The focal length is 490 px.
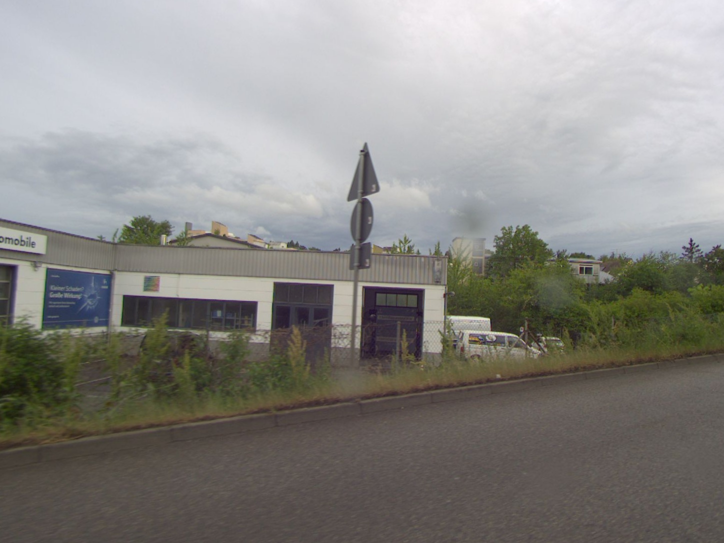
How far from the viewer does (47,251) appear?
21.2 metres

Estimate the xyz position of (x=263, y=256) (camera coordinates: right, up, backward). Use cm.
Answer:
(-503, 73, -2514)

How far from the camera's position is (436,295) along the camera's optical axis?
80.0 ft

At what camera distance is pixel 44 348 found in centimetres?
569

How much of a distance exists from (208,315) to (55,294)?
683 centimetres

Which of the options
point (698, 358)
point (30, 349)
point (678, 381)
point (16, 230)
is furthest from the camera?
point (16, 230)

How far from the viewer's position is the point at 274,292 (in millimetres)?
25098

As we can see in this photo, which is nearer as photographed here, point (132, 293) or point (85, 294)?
point (85, 294)

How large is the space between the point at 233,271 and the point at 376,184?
66.1 ft

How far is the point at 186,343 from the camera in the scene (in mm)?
6417

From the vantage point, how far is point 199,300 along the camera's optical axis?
25454 millimetres

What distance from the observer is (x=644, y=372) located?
311 inches

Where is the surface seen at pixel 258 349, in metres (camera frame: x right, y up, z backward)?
(-1.46, -1.05, -6.91)

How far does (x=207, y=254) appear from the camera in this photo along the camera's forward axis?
2537 cm

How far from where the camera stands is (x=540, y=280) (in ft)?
130

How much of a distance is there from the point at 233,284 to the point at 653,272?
7206cm

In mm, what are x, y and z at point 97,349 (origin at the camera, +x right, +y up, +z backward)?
(-2974, -839, -5553)

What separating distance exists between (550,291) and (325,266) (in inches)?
930

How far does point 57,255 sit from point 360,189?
66.7ft

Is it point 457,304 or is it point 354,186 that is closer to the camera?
point 354,186

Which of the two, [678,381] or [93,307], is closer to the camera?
[678,381]

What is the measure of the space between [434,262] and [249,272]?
940cm

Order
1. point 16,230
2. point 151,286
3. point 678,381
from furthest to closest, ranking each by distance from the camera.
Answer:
point 151,286 → point 16,230 → point 678,381
